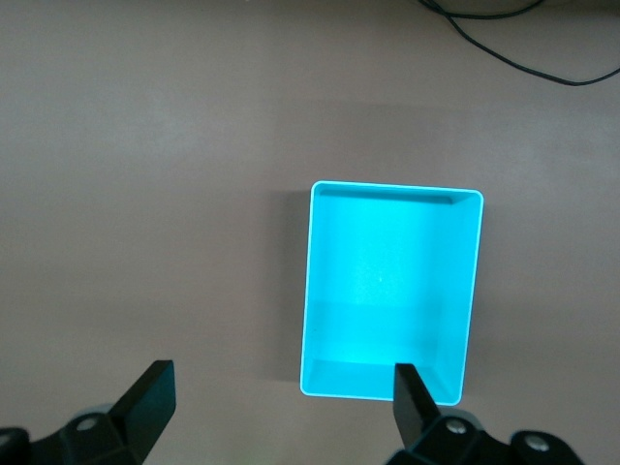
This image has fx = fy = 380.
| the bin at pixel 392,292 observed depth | 63.7 cm |
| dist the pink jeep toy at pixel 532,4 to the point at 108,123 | not in the image |
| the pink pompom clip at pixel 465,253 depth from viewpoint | not found |
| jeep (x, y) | no jeep visible |
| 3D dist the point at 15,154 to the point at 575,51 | 94.1 cm |
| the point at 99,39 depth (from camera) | 61.3 cm |
